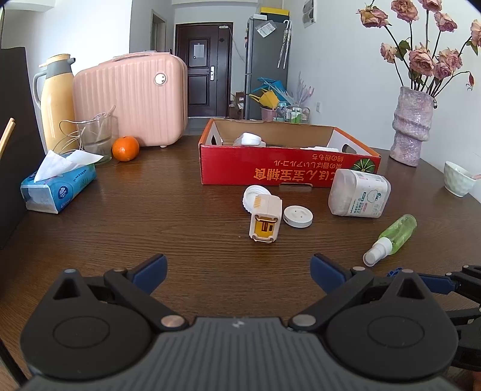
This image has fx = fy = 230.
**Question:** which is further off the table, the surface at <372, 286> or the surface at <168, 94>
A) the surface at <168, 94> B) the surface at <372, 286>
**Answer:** A

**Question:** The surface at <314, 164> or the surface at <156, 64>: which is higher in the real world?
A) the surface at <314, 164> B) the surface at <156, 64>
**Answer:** B

